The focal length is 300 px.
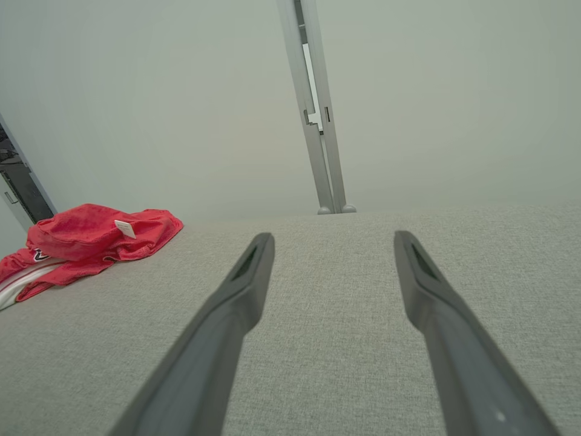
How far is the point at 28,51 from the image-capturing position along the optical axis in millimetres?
863

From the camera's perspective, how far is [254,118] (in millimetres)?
763

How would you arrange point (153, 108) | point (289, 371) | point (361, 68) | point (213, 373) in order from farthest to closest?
point (153, 108) → point (361, 68) → point (289, 371) → point (213, 373)

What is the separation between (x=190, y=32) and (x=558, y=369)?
0.861m

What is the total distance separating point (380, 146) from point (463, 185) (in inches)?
8.65

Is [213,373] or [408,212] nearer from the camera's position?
[213,373]

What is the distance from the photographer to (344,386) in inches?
8.54

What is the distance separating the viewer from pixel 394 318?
0.841 feet

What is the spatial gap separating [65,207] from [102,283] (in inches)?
33.23

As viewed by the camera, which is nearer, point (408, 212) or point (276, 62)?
point (408, 212)

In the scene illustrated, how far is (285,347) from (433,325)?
210 millimetres

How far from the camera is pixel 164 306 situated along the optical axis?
357 millimetres

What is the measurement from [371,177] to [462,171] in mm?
213

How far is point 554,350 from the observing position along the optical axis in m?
0.192

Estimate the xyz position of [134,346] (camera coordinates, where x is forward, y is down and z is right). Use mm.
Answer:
(312, 128, -154)

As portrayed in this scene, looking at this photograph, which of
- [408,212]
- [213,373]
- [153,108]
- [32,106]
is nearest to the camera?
[213,373]

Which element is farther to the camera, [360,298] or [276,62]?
[276,62]

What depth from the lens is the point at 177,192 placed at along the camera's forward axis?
942 mm

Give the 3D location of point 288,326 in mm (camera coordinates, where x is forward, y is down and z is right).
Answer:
(280, 101, -1)

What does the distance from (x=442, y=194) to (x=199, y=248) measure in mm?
572

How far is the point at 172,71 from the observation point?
76.8cm

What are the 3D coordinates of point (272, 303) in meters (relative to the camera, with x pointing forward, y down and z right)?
(0.313, 0.088, -0.018)

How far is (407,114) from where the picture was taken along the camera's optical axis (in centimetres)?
64.6
